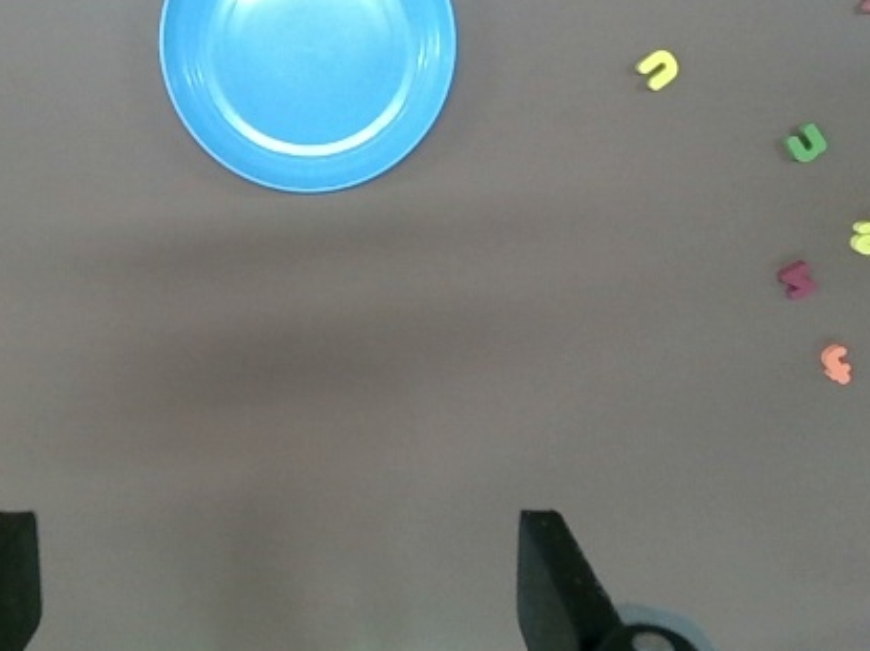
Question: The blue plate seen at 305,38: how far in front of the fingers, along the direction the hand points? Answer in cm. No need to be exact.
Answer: ~41 centimetres

